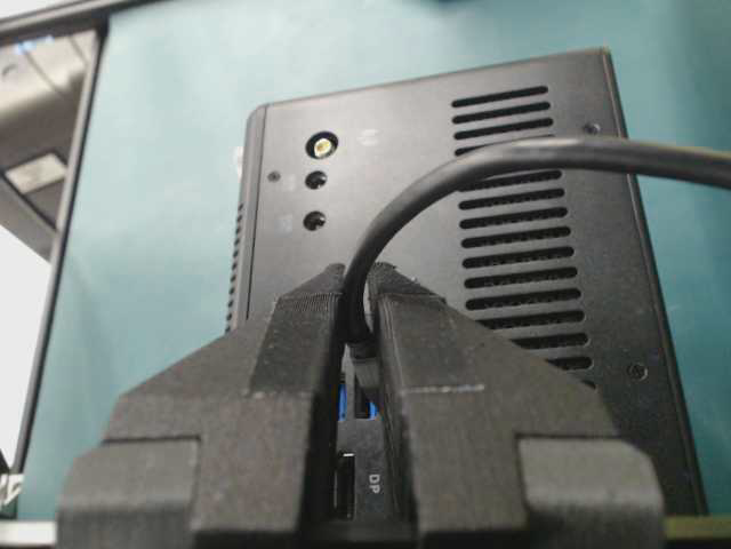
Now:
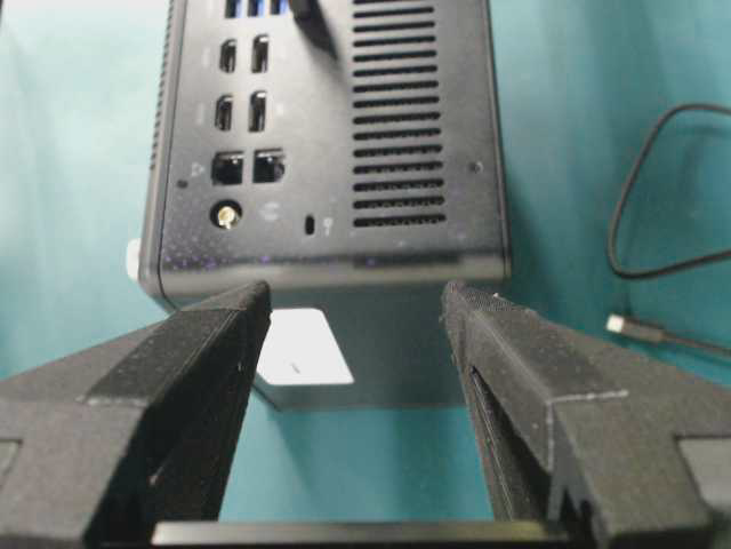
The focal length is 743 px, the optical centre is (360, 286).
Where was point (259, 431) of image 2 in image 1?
out of view
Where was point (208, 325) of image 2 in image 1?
on the gripper
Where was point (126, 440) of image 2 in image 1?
on the gripper
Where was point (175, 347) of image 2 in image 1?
on the gripper
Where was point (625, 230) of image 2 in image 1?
out of view
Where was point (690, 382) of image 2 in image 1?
on the gripper
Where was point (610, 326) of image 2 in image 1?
out of view
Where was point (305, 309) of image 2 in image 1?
out of view
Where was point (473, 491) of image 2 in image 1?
out of view
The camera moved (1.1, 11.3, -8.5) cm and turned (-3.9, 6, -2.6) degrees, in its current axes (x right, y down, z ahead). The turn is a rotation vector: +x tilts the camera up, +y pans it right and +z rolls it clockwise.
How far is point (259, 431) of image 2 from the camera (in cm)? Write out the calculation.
Same point in image 1: out of view, so can't triangulate
Depth ≈ 39.5 cm
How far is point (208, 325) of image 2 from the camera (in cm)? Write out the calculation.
Same point in image 1: it moves with the camera, so can't triangulate
Depth ≈ 11.8 cm
